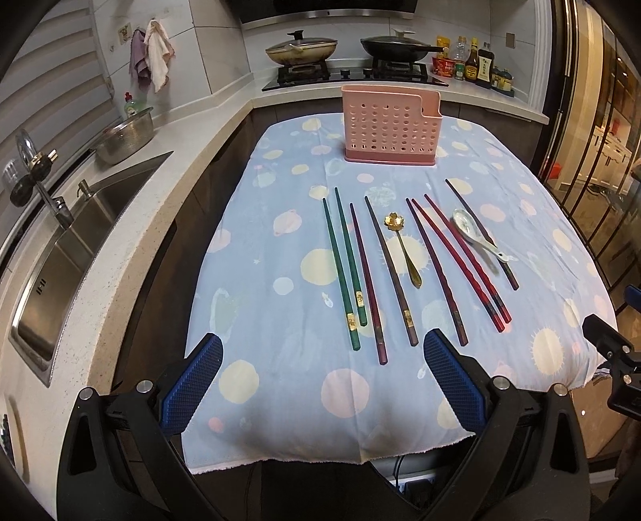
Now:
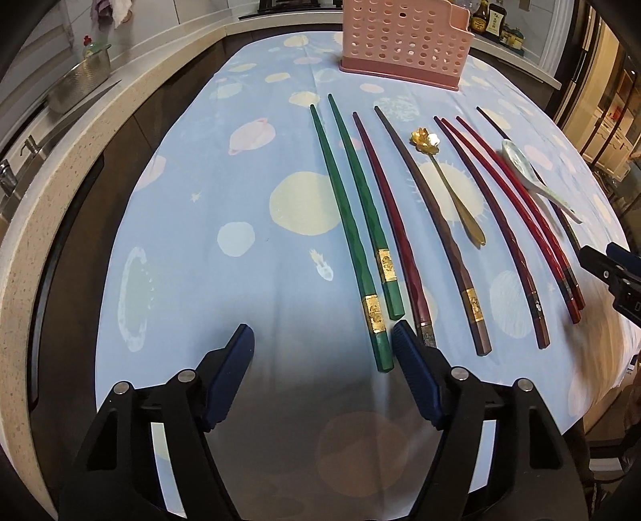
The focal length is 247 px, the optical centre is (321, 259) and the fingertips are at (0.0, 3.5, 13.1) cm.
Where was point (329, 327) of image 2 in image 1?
[330, 328]
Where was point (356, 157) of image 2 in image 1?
[349, 238]
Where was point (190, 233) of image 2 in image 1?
[256, 282]
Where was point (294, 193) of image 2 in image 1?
[313, 262]
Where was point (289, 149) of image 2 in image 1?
[310, 233]
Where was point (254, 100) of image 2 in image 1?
[285, 191]
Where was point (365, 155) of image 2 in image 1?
[355, 235]
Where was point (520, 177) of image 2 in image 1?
[464, 236]
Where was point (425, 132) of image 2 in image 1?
[395, 216]
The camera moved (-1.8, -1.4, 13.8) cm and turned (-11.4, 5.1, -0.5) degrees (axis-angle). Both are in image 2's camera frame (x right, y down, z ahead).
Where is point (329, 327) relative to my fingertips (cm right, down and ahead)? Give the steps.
In image 1: (330, 328)
Lens distortion: small
Without the rotation = (330, 328) rotated by (11.4, -5.1, 0.5) degrees = (308, 277)
Parallax in y = 277 - 327 = -50 px
Pixels from centre = 277 - 259 = 18 px
Depth = (focal length * move down - pixels from centre * move ahead) / parallax = (247 * (-1.4) - 18 * 13.8) / (-50) = (-345.8 - 248.4) / (-50) = -594.2 / (-50) = 11.9 cm
Right of the camera = (x - centre x) * depth / focal length = (329 - 321) * 11.9 / 247 = 0.4 cm
Down from the camera = (y - centre y) * depth / focal length = (327 - 259) * 11.9 / 247 = 3.3 cm
Offset = (right, down, depth) - fingertips = (0.4, 3.3, 11.9) - (0.0, 3.5, 13.1) = (0.4, -0.2, -1.2) cm
Would closing now pinch that exact spot? yes
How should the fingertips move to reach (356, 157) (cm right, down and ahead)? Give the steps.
In image 1: (349, 238)
Lens distortion: too large to triangulate
Depth: about 17.6 cm
Right of the camera: about 2.7 cm
Down from the camera: about -7.8 cm
Offset = (right, down, depth) - fingertips = (2.7, -7.8, 17.6) - (0.0, 3.5, 13.1) = (2.7, -11.3, 4.5) cm
Would closing now pinch that exact spot? no
